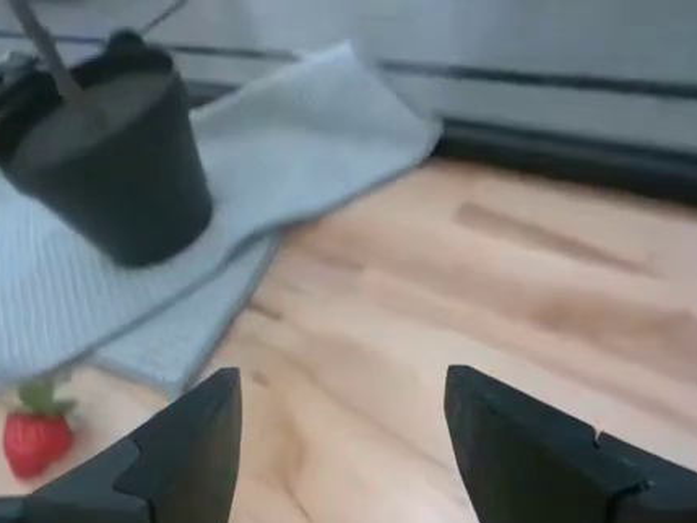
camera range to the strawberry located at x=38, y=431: 10.1 in
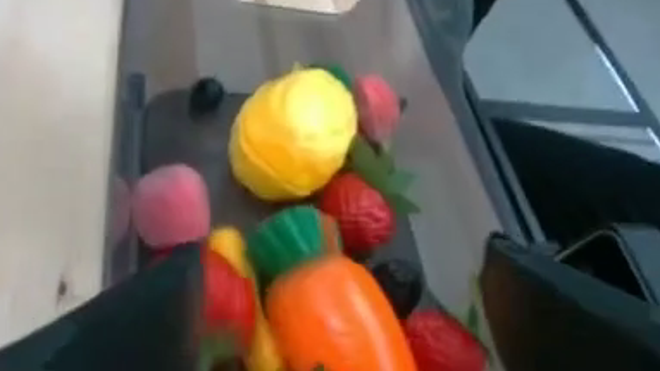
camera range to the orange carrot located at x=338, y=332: 6.8 in
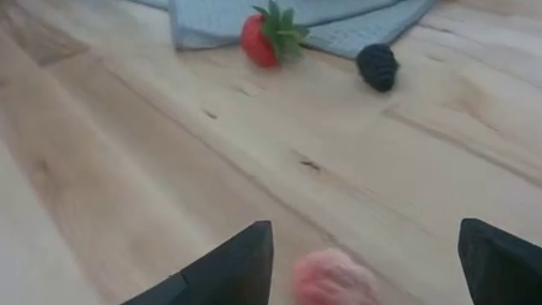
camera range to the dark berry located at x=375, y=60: 8.7 in
